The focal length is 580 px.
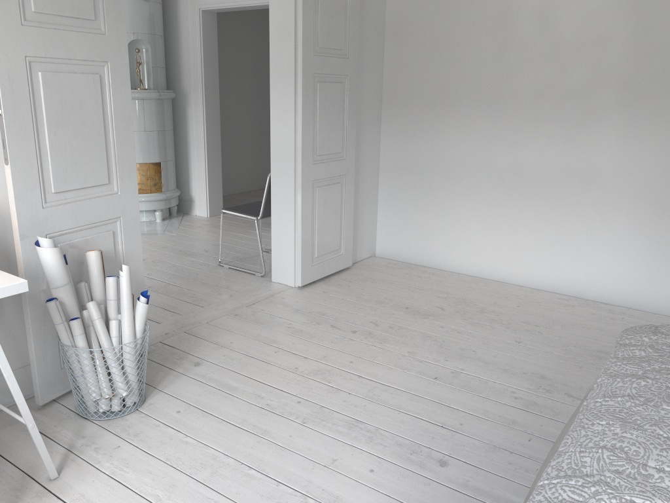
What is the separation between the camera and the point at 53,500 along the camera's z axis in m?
2.01

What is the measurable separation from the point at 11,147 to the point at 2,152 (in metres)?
0.16

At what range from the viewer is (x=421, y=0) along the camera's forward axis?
4.38 metres

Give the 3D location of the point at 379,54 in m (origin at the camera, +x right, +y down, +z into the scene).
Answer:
(0.36, -1.55, 4.61)

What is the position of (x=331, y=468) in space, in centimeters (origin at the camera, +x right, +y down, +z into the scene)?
(-1, 83, 221)

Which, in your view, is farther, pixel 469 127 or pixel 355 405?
pixel 469 127

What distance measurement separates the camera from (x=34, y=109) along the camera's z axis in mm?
2334

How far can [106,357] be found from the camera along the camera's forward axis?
239 centimetres

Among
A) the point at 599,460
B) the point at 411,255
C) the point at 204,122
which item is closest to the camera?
the point at 599,460

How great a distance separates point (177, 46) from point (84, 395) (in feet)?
15.1

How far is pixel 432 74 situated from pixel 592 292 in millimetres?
1997

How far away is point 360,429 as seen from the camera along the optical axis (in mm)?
2462

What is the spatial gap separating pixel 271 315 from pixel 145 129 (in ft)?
10.0

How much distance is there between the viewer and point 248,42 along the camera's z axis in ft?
24.9

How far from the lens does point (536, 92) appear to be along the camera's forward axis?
4.05 meters

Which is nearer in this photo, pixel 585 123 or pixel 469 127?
pixel 585 123

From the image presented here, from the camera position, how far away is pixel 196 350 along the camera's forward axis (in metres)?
3.17

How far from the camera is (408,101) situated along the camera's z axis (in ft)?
15.2

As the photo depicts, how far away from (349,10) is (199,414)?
115 inches

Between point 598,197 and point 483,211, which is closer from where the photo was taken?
point 598,197

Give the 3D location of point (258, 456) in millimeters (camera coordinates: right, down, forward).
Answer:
(-300, 809, 2267)

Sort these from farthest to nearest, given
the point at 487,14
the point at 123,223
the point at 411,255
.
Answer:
the point at 411,255 → the point at 487,14 → the point at 123,223

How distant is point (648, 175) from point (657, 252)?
509 millimetres
